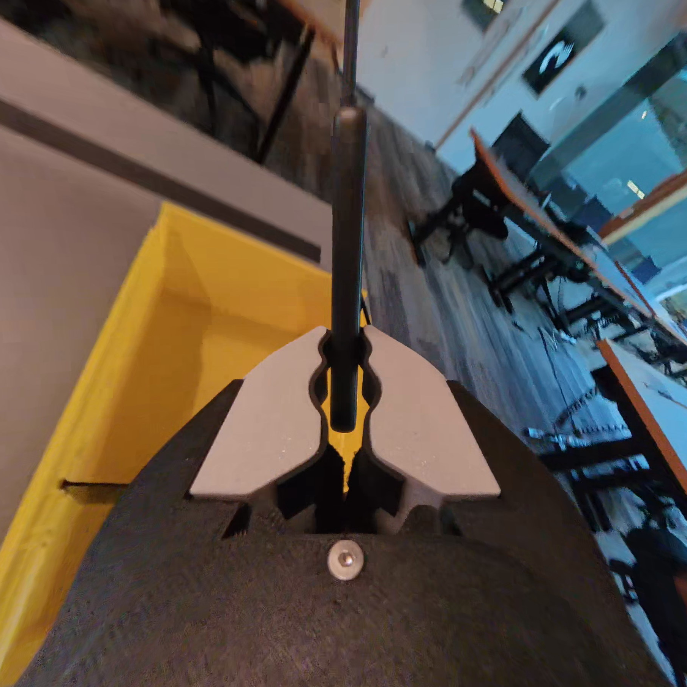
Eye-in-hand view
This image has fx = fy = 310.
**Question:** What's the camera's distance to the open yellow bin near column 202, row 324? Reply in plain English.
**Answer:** Approximately 331 mm.

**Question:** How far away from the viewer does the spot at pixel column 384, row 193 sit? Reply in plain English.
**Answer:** About 2683 mm from the camera.

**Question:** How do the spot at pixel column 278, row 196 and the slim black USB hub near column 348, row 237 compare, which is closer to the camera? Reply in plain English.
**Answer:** the slim black USB hub near column 348, row 237

